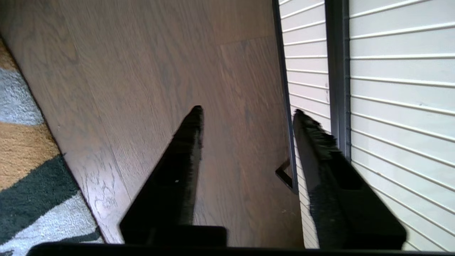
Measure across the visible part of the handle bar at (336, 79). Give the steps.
Physical span ≈ 2.3 cm
Edges: (329, 80), (349, 79)
Span in the image = sqrt((349 - 329)^2 + (80 - 79)^2) = 20 px
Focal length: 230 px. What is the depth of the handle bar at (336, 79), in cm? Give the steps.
Distance = focal length * physical span / span in the image = 230 * 2.3 / 20 = 26.4 cm
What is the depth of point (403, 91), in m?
0.21
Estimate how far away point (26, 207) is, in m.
0.46
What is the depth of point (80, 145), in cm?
46.4
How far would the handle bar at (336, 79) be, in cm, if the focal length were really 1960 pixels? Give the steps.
Distance = focal length * physical span / span in the image = 1960 * 2.3 / 20 = 225.4 cm
